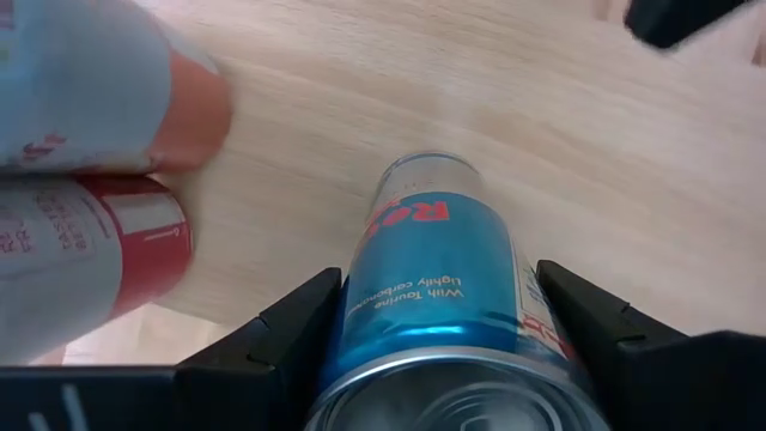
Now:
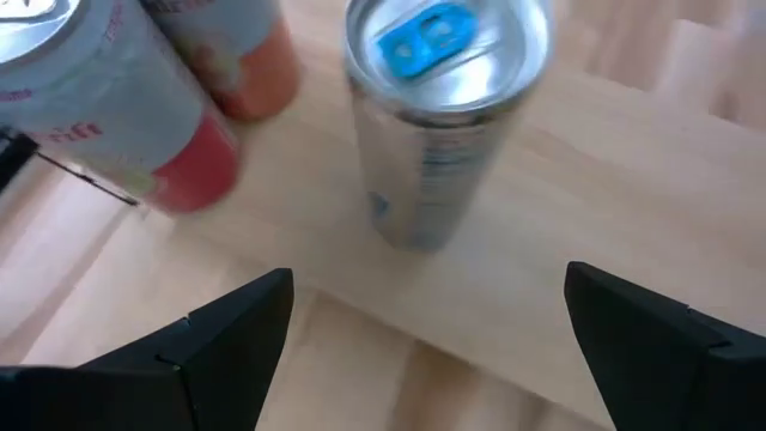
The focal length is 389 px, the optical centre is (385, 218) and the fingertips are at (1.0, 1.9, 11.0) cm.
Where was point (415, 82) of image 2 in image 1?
out of view
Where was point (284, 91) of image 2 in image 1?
[218, 127]
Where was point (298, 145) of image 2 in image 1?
[255, 188]
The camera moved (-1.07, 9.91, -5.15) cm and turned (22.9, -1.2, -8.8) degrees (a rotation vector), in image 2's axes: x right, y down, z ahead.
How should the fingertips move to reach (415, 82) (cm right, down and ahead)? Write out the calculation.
Match in image 1: out of view, so can't triangulate
Depth ≈ 9.9 cm
Right of the camera = (x − centre x) × depth / focal length = (415 − 385) × 9.9 / 389 = 0.8 cm
Down from the camera = (y − centre y) × depth / focal length = (82 − 218) × 9.9 / 389 = -3.5 cm
From the fingertips = (right, down, depth) − fingertips = (0.8, -3.5, 9.9) − (1.0, 1.9, 11.0) = (-0.2, -5.4, -1.1) cm
Would closing now pinch that exact spot? no
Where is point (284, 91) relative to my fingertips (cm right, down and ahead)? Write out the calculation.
Match in image 1: (218, 127)
Lens distortion: small
Corrected for the turn = (218, 127) rotated by (-22.9, 1.2, 8.8) degrees = (235, 261)
Disparity in y = 261 − 91 = 170 px
Pixels from centre = 261 − 218 = 43 px
Depth = (focal length × move down − pixels from centre × move ahead) / disparity = (389 × 9.91 − 43 × (-5.15)) / 170 = (3854.99 − (-221.45)) / 170 = 4076.44 / 170 = 24.0 cm
Right of the camera = (x − centre x) × depth / focal length = (284 − 385) × 24.0 / 389 = -6.2 cm
Down from the camera = (y − centre y) × depth / focal length = (91 − 218) × 24.0 / 389 = -7.8 cm
From the fingertips = (right, down, depth) − fingertips = (-6.2, -7.8, 24.0) − (1.0, 1.9, 11.0) = (-7.2, -9.7, 13.0) cm
Would closing now pinch that exact spot? no
